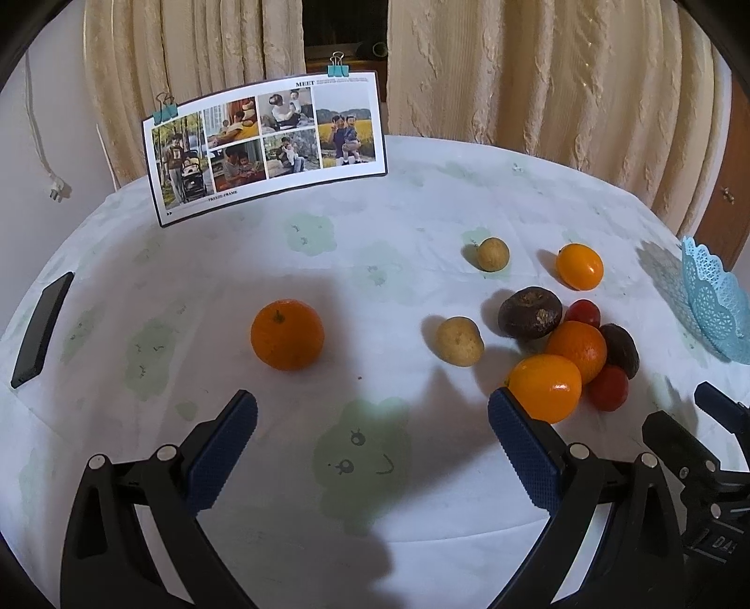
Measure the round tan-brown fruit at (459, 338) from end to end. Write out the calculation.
Actual size ~ 2.6 cm
Edge pixels: (459, 316), (459, 366)
Apparent size = 366 - 316 = 50 px
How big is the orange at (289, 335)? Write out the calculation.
Actual size ~ 3.9 cm
Edge pixels: (249, 335), (324, 335)
Apparent size = 324 - 249 = 75 px
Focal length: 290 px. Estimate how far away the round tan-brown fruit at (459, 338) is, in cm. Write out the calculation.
Depth = focal length * actual size / apparent size = 290 * 2.6 / 50 = 15.1 cm
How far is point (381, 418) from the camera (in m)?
0.133
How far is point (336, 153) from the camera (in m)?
0.306
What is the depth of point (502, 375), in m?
0.149
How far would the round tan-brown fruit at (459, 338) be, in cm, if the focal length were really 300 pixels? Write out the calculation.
Depth = focal length * actual size / apparent size = 300 * 2.6 / 50 = 15.6 cm
